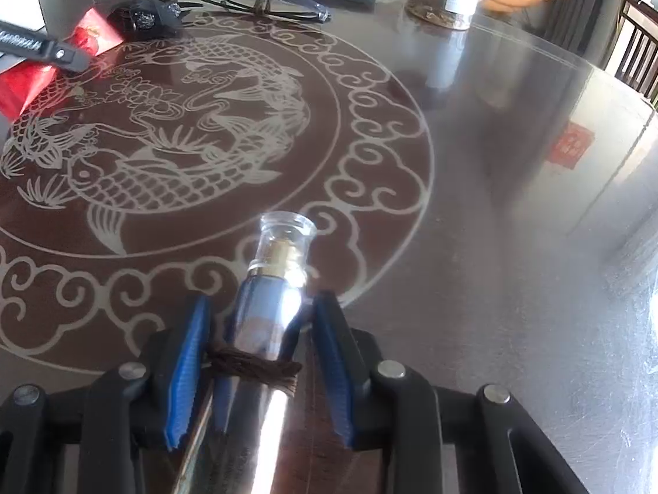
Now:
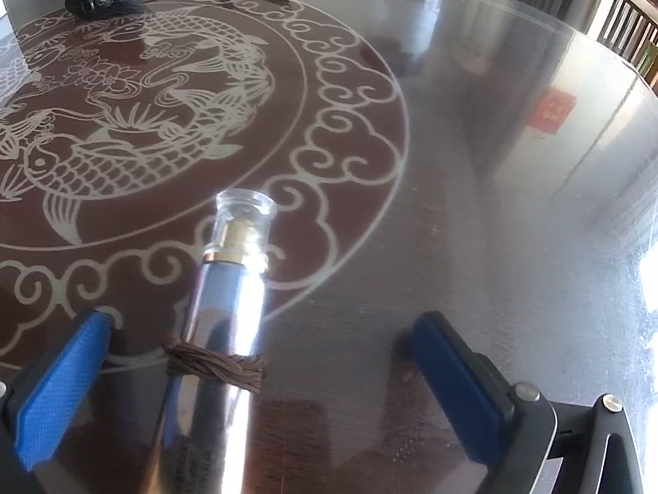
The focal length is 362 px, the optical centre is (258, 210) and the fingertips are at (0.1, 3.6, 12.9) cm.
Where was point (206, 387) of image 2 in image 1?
[247, 388]
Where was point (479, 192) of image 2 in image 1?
[498, 224]
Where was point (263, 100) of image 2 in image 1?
[300, 131]
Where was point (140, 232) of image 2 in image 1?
[184, 246]
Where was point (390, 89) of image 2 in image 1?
[417, 125]
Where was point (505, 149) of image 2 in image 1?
[525, 183]
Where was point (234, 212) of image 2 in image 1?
[276, 232]
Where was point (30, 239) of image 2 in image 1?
[73, 246]
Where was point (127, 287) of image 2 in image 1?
[168, 297]
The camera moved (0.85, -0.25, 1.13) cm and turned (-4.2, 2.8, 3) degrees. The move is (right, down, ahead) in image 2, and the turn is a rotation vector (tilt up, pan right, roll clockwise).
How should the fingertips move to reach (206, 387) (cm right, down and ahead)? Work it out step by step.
In image 1: (247, 388)
Lens distortion: too large to triangulate
Estimated depth ≈ 8.3 cm
Right of the camera ≈ -1.3 cm
Down from the camera ≈ 4.5 cm
Offset = (right, down, depth) − fingertips = (-1.3, 4.5, 8.3) − (0.1, 3.6, 12.9) = (-1.4, 0.9, -4.6) cm
Between the fingers? maybe
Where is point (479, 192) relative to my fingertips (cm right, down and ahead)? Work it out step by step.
In image 1: (498, 224)
Lens distortion: too large to triangulate
Estimated depth ≈ 14.7 cm
Right of the camera ≈ 10.4 cm
Down from the camera ≈ -0.8 cm
Offset = (right, down, depth) − fingertips = (10.4, -0.8, 14.7) − (0.1, 3.6, 12.9) = (10.3, -4.4, 1.8) cm
Between the fingers? no
